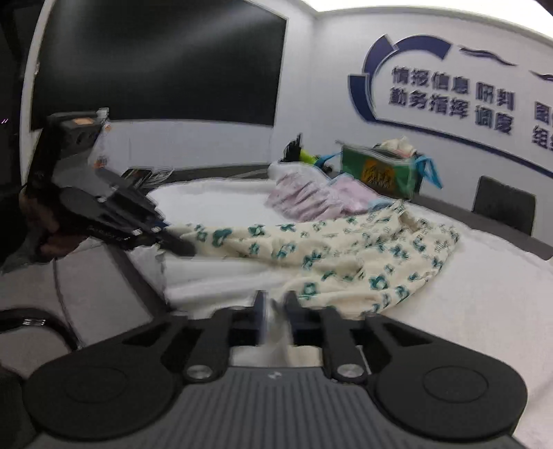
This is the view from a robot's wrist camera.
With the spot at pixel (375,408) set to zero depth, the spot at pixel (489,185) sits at 120 cm.
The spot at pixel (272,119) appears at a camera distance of 265 cm.
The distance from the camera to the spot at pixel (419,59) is 194 cm.
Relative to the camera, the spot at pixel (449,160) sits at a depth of 207 cm.
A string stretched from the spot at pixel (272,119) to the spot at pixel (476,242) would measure 257 cm.
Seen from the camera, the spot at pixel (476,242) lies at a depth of 49 cm.
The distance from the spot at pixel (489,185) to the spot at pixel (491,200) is 11 cm.
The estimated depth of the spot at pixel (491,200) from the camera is 122 cm.
